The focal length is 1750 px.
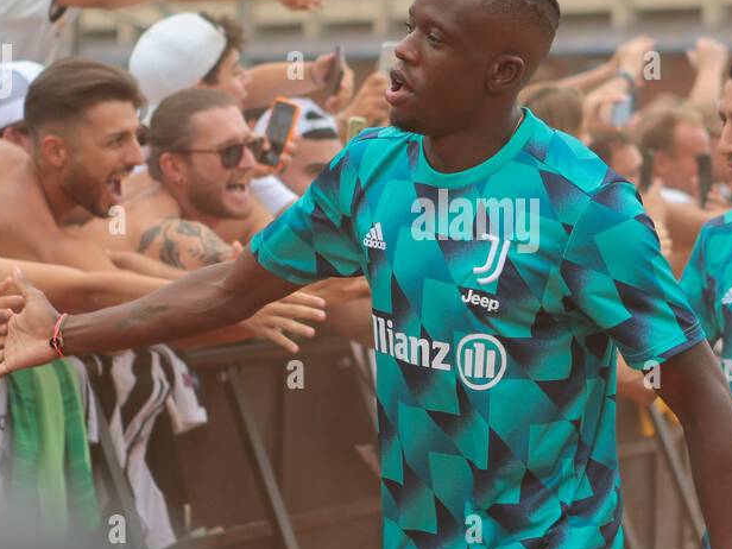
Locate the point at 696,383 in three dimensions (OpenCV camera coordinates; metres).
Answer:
(0.62, 0.20, 3.26)

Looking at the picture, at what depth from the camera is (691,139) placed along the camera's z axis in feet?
28.6

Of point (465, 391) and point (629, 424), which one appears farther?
point (629, 424)

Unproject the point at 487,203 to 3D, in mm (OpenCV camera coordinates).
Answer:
(230, -133, 3297)

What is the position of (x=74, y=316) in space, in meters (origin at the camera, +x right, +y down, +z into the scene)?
(-0.64, 0.09, 3.89)

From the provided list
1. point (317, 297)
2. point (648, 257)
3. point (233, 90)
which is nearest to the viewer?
point (648, 257)

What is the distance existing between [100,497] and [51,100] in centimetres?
113

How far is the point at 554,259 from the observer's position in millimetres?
3256

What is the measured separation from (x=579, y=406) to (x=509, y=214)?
15.6 inches

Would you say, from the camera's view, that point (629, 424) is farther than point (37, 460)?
Yes

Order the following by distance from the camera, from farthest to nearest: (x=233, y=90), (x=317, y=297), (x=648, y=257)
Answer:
(x=233, y=90), (x=317, y=297), (x=648, y=257)

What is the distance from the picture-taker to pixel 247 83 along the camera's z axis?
7300mm

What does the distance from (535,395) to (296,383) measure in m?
2.48

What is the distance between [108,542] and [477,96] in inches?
81.6

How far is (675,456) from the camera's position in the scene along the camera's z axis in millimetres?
7640

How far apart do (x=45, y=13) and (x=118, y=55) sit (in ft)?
101

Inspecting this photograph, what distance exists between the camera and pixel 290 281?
3710mm

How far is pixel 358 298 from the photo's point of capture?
5.53 m

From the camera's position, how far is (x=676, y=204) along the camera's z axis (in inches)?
300

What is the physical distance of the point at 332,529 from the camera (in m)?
5.88

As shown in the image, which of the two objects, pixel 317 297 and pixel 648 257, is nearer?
pixel 648 257

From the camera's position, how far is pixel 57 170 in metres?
5.04

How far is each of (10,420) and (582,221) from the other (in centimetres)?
205
